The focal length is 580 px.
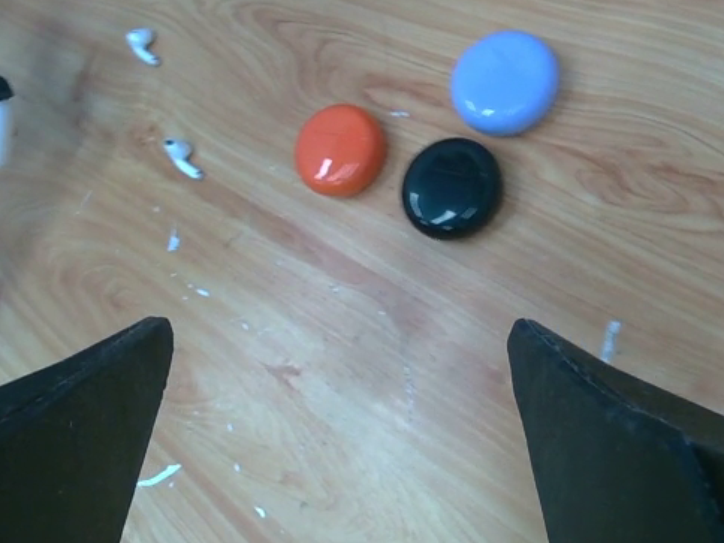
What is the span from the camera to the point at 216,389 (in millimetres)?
325

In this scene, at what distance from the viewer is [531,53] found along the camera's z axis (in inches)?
10.19

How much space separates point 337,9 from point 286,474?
0.261 m

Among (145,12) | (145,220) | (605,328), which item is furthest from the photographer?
(145,12)

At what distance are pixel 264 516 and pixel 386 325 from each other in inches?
4.60

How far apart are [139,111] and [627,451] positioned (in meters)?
0.388

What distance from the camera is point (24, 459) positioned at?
3.43 inches

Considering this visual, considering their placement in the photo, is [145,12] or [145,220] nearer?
[145,220]

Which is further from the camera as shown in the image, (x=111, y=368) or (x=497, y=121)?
(x=497, y=121)

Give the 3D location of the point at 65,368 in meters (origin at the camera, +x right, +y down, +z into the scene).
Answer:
(-0.055, 0.018, 0.108)

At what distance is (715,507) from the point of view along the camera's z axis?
6.5 centimetres

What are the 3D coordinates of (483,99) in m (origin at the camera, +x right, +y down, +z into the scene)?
(0.056, -0.079, 0.265)

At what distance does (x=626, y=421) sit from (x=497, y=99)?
204mm

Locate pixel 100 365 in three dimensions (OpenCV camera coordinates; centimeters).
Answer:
(-5.0, 1.8, 11.2)

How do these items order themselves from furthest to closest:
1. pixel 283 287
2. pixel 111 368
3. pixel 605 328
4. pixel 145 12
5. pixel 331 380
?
pixel 145 12 > pixel 283 287 > pixel 331 380 > pixel 605 328 > pixel 111 368

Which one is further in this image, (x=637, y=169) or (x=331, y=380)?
(x=331, y=380)

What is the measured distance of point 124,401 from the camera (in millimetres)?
123

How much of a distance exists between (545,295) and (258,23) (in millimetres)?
246

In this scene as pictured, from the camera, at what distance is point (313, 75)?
33.6cm

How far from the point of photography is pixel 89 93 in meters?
0.423

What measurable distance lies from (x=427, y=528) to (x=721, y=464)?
0.719ft

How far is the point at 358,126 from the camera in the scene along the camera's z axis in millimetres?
292

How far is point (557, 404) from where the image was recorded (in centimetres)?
11.6
